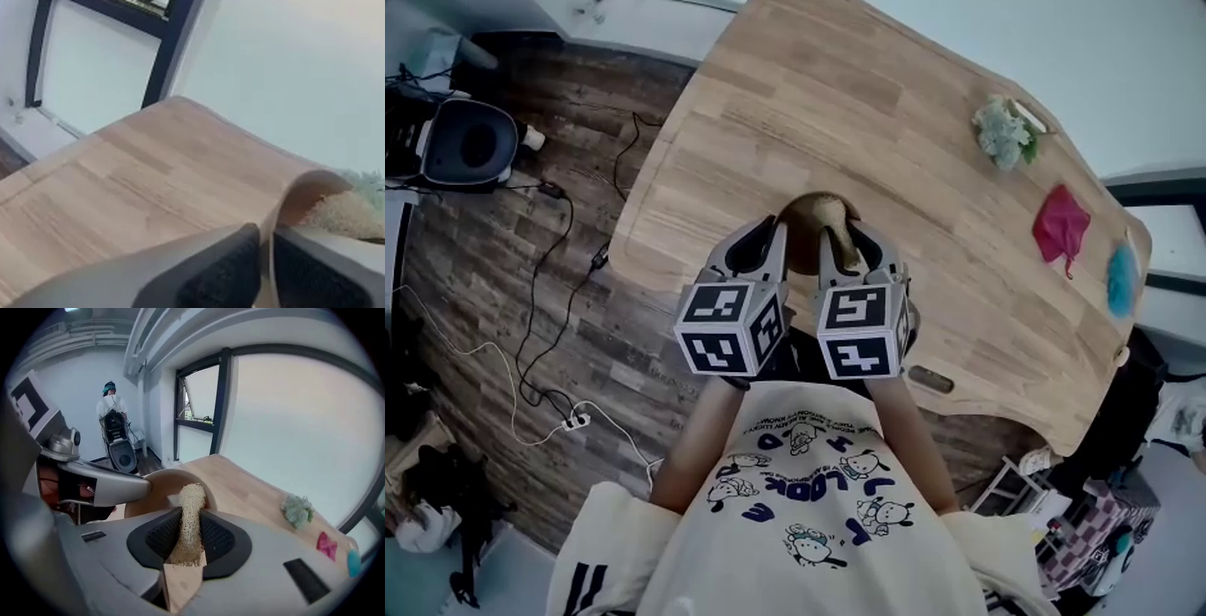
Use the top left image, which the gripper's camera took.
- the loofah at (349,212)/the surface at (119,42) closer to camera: loofah at (349,212)
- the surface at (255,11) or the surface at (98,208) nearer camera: surface at (98,208)
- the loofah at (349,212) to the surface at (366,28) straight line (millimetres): 965
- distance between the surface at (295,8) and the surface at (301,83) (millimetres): 332
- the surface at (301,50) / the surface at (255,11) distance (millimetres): 266
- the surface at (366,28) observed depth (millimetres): 631
